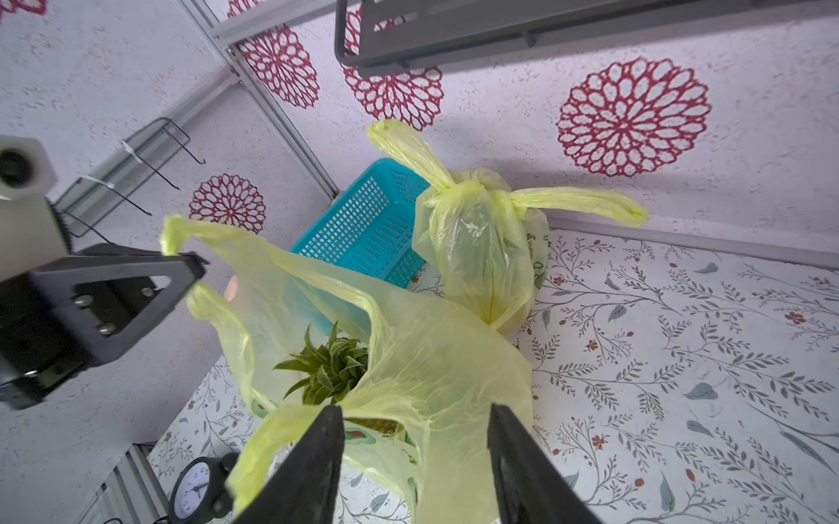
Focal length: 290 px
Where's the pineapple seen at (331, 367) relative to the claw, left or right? Left
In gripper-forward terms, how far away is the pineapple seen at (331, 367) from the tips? 182 mm
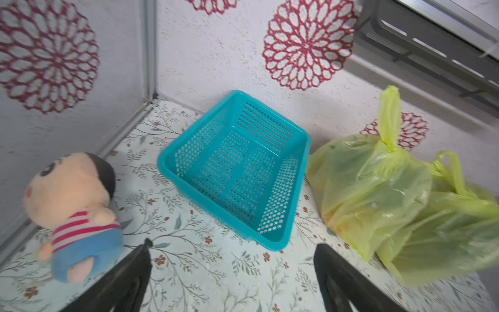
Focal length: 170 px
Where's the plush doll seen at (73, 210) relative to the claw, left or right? Left
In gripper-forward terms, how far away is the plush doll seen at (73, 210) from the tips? 113 mm
